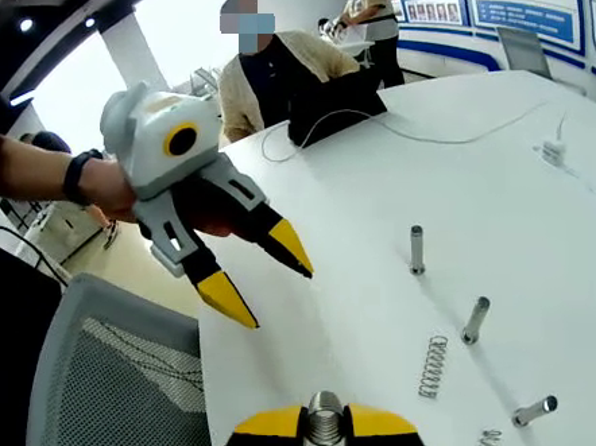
**Question:** From this vantage point, how far off is the spot at pixel (182, 271)?
**Answer:** 185 millimeters.

**Question:** Which is closest to the camera between the spot at pixel (139, 119) and the spot at pixel (362, 116)?
**Answer:** The spot at pixel (139, 119).

**Question:** Would you say the spot at pixel (414, 62) sits under 2000 millimeters away from the camera? Yes or no?
**Answer:** No.

**Question:** camera to the spot at pixel (192, 130) distance pls
**Answer:** 176 millimeters.

**Question:** I want to know how far the spot at pixel (221, 276) is from the camera.
**Answer:** 186 millimeters.

